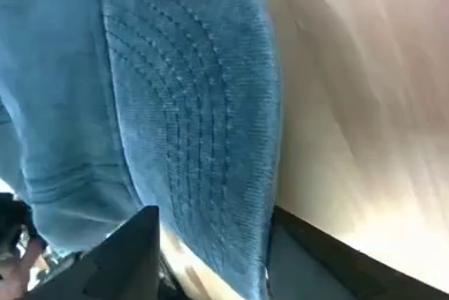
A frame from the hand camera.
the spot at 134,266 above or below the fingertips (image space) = Below.
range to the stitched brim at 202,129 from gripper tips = 3 centimeters.
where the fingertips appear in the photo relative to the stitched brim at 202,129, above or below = Below.
